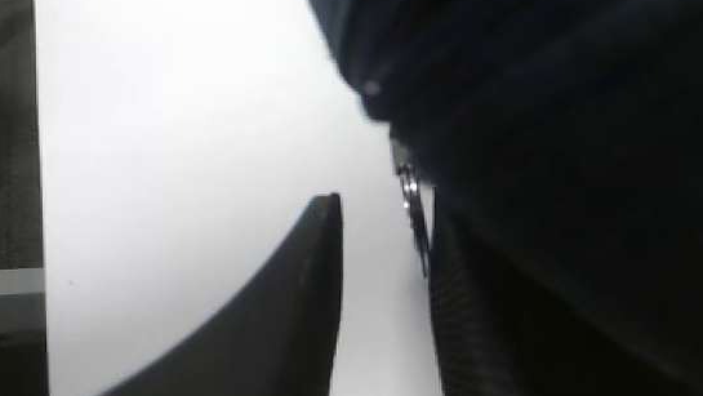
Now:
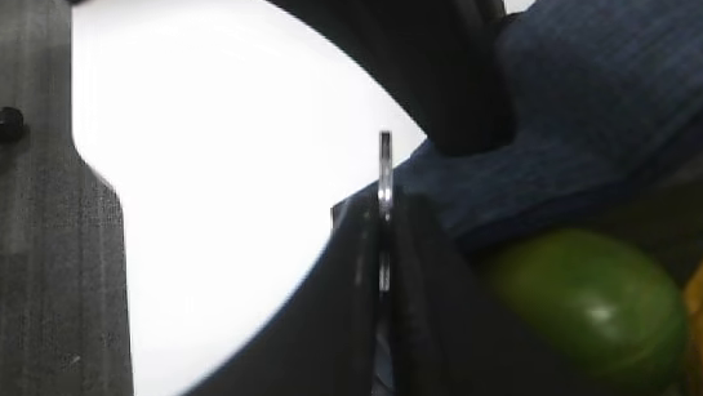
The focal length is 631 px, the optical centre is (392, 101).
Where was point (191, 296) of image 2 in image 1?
[120, 80]
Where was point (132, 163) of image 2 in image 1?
out of view
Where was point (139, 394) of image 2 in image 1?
[47, 207]
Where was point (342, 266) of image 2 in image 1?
on the gripper
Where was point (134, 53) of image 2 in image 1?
out of view
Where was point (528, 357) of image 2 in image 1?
on the gripper
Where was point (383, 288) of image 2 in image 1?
on the gripper
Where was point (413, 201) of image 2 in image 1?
on the gripper
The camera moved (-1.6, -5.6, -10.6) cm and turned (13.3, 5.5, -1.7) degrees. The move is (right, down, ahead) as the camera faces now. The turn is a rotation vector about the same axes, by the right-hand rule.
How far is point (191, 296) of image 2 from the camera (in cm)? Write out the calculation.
Same point in image 1: (120, 80)
Lens distortion: small
Without the rotation = (120, 80) rotated by (-13.3, -5.5, 1.7) degrees = (37, 221)
Disparity in x = 37 - 191 = -154 px
Pixels from centre = 37 - 392 = -355 px
Depth = (focal length · move right - pixels from centre · move ahead) / disparity = (631 · (-1.6) - (-355) · (-10.6)) / (-154) = (-1009.6 - 3763) / (-154) = -4772.6 / (-154) = 31.0 cm
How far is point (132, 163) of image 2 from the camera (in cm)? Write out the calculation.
Same point in image 1: out of view, so can't triangulate
Depth by eye ≈ 36.0 cm
